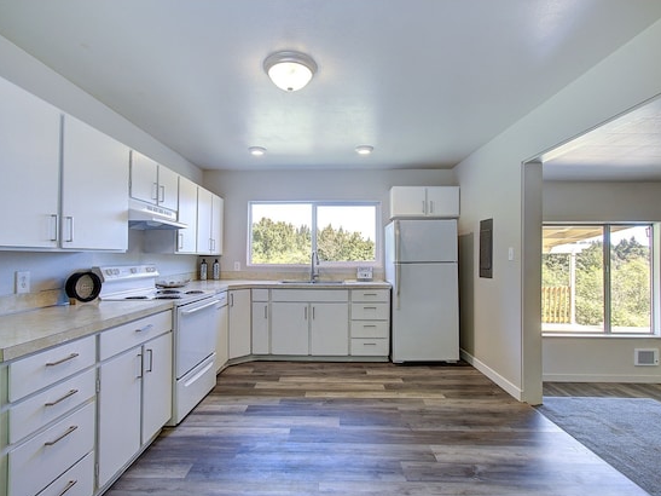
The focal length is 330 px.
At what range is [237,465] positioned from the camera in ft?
6.43

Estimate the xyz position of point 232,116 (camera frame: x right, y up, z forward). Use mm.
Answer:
(-831, 1106, 2801)

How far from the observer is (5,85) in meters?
1.43

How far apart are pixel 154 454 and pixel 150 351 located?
0.64m

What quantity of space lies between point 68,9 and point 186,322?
1935 millimetres

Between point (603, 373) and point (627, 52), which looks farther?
point (603, 373)

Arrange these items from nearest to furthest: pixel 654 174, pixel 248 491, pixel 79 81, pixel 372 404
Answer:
pixel 248 491
pixel 79 81
pixel 372 404
pixel 654 174

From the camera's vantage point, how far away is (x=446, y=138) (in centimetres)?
339

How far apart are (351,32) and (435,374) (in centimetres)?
323

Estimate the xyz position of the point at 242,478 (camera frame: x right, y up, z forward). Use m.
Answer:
(-0.49, -1.28, 1.84)

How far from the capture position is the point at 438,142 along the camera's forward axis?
11.4 feet

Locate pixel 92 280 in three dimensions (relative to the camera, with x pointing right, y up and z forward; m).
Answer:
(-1.66, -0.22, 2.29)

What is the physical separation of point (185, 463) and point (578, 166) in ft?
14.2

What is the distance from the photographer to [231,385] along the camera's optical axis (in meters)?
3.18

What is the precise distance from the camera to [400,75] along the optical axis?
2.17 meters

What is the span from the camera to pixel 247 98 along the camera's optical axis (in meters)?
2.48

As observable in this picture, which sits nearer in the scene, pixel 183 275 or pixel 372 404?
pixel 372 404

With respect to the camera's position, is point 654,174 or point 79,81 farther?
point 654,174

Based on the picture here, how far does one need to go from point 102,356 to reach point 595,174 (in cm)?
486

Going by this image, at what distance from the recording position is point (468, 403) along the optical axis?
2.84m

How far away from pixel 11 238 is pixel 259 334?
8.88 feet

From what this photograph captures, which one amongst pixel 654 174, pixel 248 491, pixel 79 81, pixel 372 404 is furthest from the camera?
pixel 654 174

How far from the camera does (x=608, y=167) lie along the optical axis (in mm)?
3550
